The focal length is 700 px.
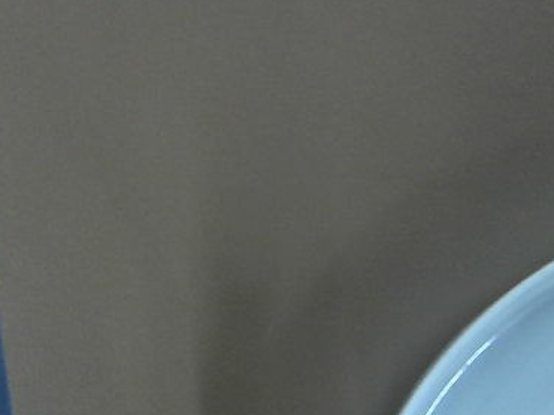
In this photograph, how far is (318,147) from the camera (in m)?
0.17

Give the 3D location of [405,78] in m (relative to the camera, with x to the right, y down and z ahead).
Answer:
(0.030, -0.031, 0.167)

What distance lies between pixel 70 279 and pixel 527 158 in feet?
0.37

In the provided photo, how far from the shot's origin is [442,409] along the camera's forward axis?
0.16m

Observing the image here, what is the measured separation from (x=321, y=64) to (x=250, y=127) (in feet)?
0.07

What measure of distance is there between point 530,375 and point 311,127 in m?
0.08

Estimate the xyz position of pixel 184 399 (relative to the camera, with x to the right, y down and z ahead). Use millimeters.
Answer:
(-22, 45, 163)

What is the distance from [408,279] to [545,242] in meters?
0.04

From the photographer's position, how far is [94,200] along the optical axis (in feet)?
0.52

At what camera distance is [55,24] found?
157 mm

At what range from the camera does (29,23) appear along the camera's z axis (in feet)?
0.51

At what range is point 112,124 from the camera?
159 millimetres

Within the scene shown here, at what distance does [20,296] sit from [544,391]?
124 millimetres

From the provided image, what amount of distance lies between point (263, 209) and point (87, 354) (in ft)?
0.17

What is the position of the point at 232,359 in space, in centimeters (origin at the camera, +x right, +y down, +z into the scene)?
(-1.0, 3.6, 16.4)

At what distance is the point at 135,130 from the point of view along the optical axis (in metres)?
0.16

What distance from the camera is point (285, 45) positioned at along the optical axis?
6.44 inches

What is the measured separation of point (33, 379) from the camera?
0.520 feet
